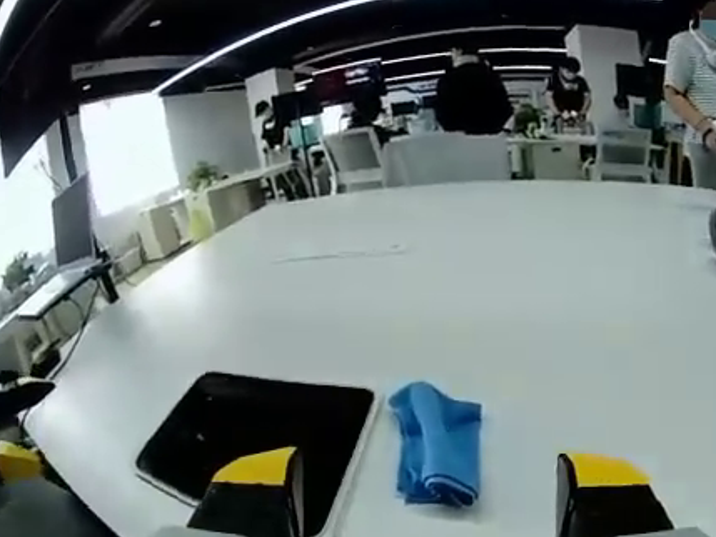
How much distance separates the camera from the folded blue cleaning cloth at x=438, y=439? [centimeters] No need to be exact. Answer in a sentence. Seen from the camera, the folded blue cleaning cloth at x=438, y=439 lies at a depth of 21 centimeters.
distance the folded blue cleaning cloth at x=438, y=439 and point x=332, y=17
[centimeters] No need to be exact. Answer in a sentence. Measured point to point, the folded blue cleaning cloth at x=438, y=439 and point x=332, y=17 are 577 centimeters apart.
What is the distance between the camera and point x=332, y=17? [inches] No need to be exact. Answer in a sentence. The depth of point x=332, y=17 is 172 inches.
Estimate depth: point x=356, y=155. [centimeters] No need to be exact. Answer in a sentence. From where the picture was taken, point x=356, y=155 is about 228 centimeters away.
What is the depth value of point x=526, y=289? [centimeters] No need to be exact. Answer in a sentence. The estimated depth of point x=526, y=289 from the camera is 43 centimeters.
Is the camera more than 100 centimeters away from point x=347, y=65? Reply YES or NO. YES
